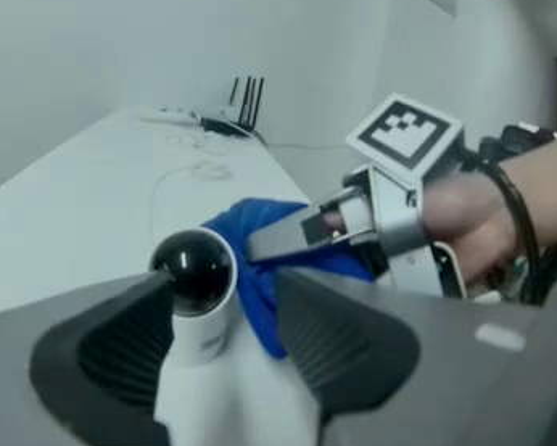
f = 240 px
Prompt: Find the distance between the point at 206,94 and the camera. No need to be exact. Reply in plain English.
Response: In this image, the depth of the point at 206,94 is roughly 88 cm.

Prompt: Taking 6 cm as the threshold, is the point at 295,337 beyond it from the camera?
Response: yes

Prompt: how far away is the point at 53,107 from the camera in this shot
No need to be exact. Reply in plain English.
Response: The z-distance from the camera to the point at 53,107 is 66 cm.

